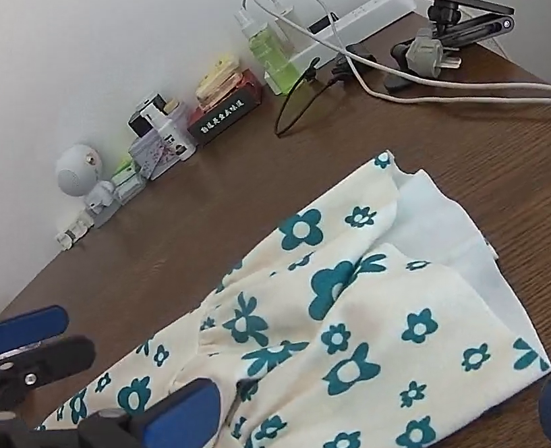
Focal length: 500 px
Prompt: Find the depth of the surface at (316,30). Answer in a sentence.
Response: Its depth is about 67.5 cm.

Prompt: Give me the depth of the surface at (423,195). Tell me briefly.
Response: Looks like 25.9 cm.

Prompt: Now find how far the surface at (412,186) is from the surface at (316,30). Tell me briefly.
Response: Roughly 48.3 cm.

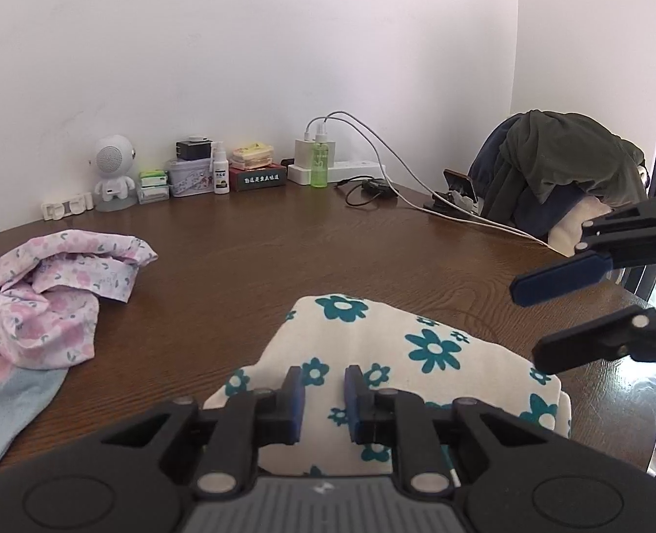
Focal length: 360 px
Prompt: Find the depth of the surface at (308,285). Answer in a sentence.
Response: Its depth is about 35.4 cm.

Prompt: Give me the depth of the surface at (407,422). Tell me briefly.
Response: Looks like 8.4 cm.

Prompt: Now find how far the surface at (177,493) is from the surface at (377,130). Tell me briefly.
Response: Roughly 94.5 cm.

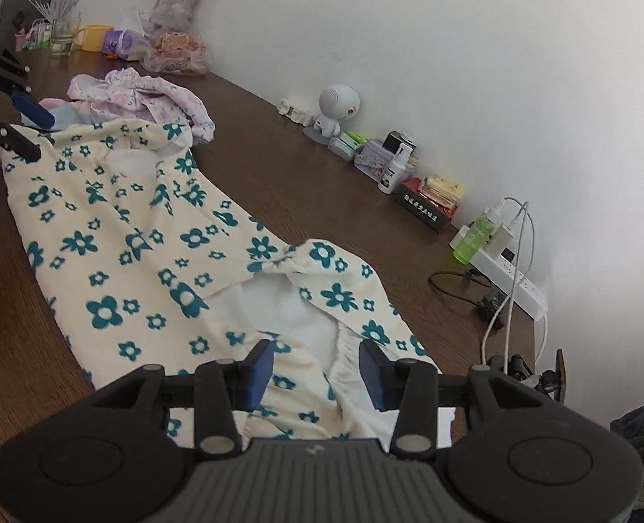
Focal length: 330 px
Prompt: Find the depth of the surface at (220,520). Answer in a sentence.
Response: Its depth is about 3.7 cm.

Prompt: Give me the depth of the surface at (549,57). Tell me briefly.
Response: Looks like 42.7 cm.

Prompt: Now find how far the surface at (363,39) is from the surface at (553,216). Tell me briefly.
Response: Roughly 53.3 cm.

